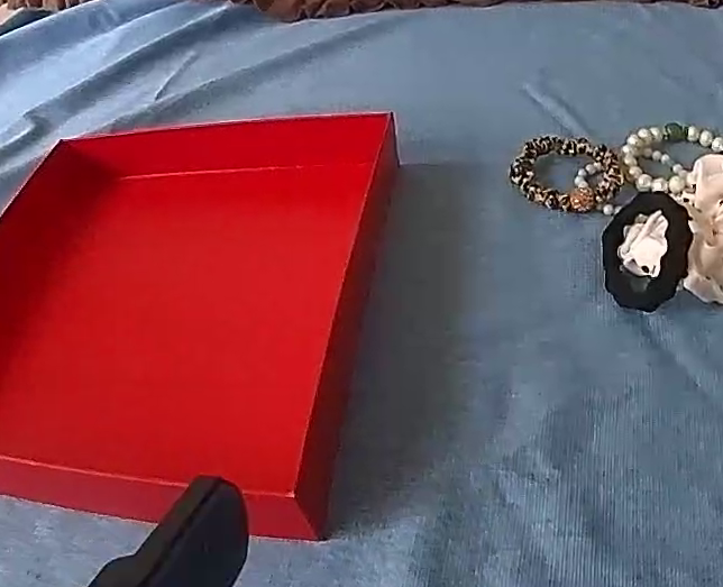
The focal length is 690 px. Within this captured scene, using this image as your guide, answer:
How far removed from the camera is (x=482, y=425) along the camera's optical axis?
0.870ft

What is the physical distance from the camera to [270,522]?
236 millimetres

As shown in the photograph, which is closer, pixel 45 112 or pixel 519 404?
pixel 519 404

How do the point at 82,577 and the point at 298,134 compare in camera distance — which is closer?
the point at 82,577

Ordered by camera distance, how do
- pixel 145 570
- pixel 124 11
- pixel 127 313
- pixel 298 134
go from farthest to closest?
pixel 124 11, pixel 298 134, pixel 127 313, pixel 145 570

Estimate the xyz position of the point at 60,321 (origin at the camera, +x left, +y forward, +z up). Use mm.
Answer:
(168, 354, -15)

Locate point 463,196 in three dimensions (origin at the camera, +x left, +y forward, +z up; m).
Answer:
(-0.054, 0.369, 0.052)

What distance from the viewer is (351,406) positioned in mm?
286

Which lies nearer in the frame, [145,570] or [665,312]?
[145,570]

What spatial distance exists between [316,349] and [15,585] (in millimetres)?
173

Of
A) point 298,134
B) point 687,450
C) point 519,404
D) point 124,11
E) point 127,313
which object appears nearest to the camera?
point 687,450

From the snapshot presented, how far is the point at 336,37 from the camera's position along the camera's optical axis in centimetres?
53.9

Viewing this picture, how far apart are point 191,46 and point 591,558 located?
1.757ft

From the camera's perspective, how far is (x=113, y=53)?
1.936 feet

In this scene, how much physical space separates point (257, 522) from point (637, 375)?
162 millimetres

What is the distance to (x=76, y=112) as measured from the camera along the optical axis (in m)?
0.542

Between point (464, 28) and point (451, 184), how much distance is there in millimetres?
210

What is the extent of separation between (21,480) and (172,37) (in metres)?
0.438

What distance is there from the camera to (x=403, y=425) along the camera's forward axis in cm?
27.4

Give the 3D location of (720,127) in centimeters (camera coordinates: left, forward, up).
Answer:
(-21.6, 37.2, 10.4)

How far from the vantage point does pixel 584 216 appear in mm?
342

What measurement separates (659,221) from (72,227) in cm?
34.6

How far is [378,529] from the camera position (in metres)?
0.241
